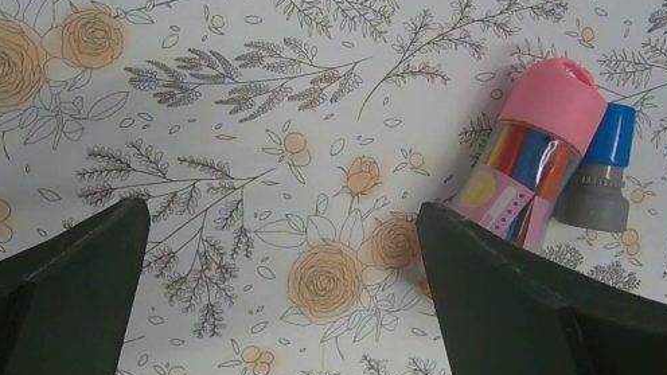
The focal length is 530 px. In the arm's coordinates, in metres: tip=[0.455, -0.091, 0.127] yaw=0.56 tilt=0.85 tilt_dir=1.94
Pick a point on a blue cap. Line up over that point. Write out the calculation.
Blue cap: pixel (599, 164)
Where the gripper would land: (237, 176)
Offset right in the image ≈ 0.177 m
Offset up in the image ≈ 0.007 m
Image right, in the arm's axes = (cos(yaw), sin(yaw)) = (cos(0.56), sin(0.56)) = (0.847, 0.531)
Image up, in the arm's axes = (-sin(yaw), cos(yaw)) = (-0.531, 0.847)
Move = offset right × image right + offset up × image up = 0.177 × (0.847, 0.531) + 0.007 × (-0.531, 0.847) = (0.146, 0.100) m
Goal = tip + move = (0.455, -0.091) + (0.146, 0.100) = (0.601, 0.009) m
Distance to move = √(0.146² + 0.100²) = 0.177 m
Lined up before moving (within 0.02 m)? 0.177 ≥ 0.02, so no
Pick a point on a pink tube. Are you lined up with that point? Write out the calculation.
Pink tube: pixel (533, 151)
Where the gripper would land: (237, 176)
Offset right in the image ≈ 0.131 m
Offset up in the image ≈ 0.015 m
Image right, in the arm's axes = (cos(yaw), sin(yaw)) = (cos(0.56), sin(0.56)) = (0.847, 0.531)
Image up, in the arm's axes = (-sin(yaw), cos(yaw)) = (-0.531, 0.847)
Move = offset right × image right + offset up × image up = 0.131 × (0.847, 0.531) + 0.015 × (-0.531, 0.847) = (0.103, 0.082) m
Goal = tip + move = (0.455, -0.091) + (0.103, 0.082) = (0.558, -0.009) m
Distance to move = √(0.103² + 0.082²) = 0.132 m
Lined up (within 0.02 m)? 0.132 ≥ 0.02, so no
